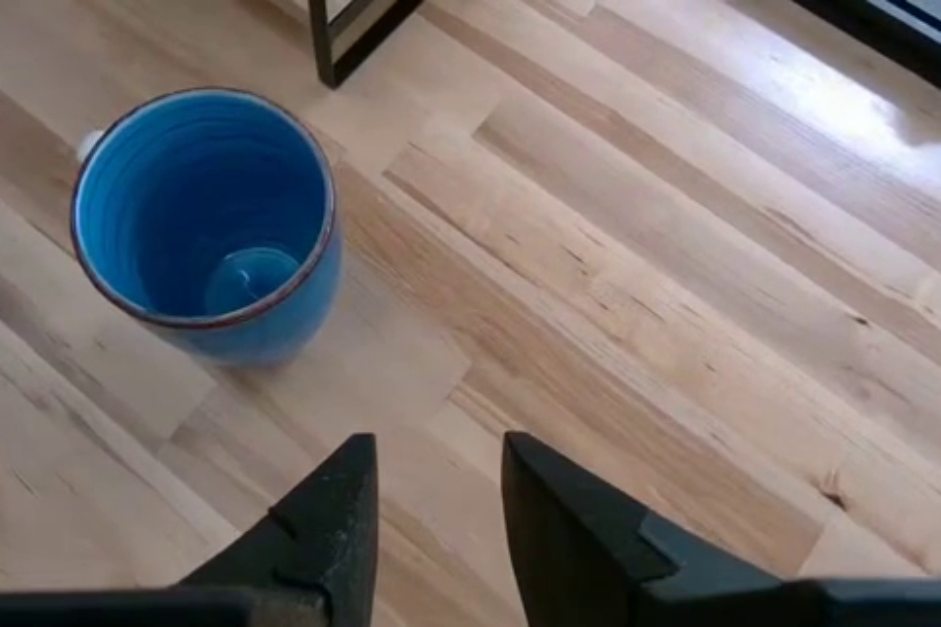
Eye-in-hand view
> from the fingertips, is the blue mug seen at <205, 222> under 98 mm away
No.
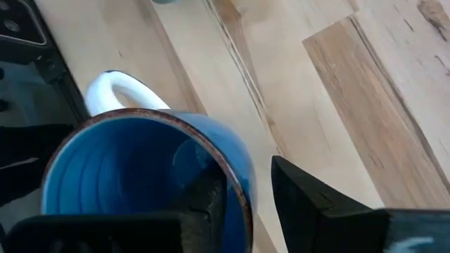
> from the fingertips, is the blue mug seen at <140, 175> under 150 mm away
Yes.
